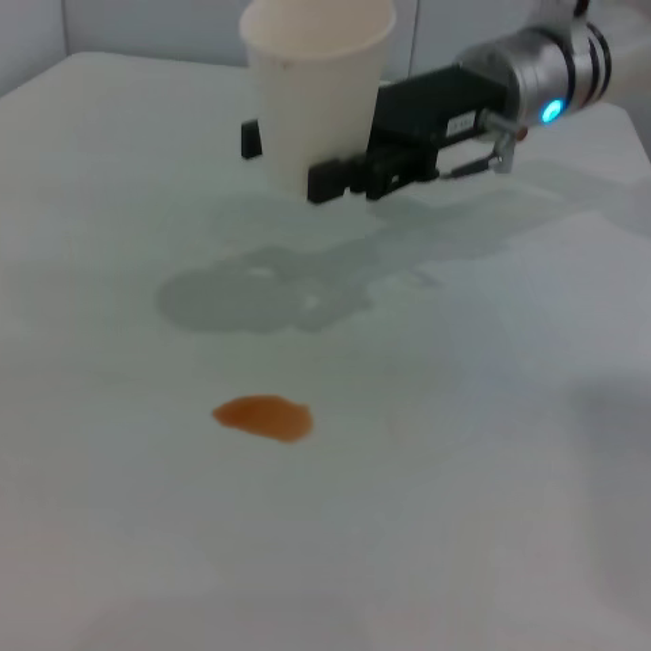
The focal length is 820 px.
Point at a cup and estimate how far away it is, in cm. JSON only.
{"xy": [316, 88], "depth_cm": 36.7}
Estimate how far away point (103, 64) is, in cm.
90.7
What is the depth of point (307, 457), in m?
0.376
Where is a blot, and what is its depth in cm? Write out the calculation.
Pixel: (262, 417)
Edge pixels: (223, 404), (312, 426)
Span in the image = √((312 - 223)² + (426 - 404)²) = 92 px
Actual span ≈ 4.5 cm
Distance = focal length × actual span / span in the image = 820 × 4.5 / 92 = 40.1 cm
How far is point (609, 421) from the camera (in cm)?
41.0
